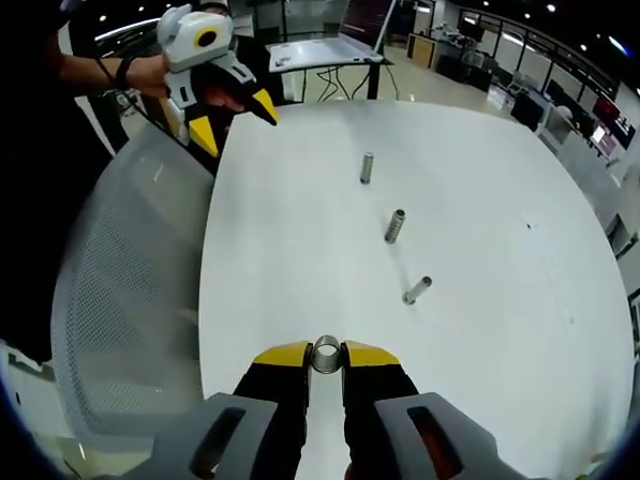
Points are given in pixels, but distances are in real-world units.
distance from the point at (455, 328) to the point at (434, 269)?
I get 3.3 inches.
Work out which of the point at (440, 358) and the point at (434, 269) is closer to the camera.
It looks like the point at (440, 358) is nearer.
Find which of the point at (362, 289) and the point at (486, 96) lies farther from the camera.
The point at (486, 96), I'd say.
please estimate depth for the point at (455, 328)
Approximately 8.9 inches.
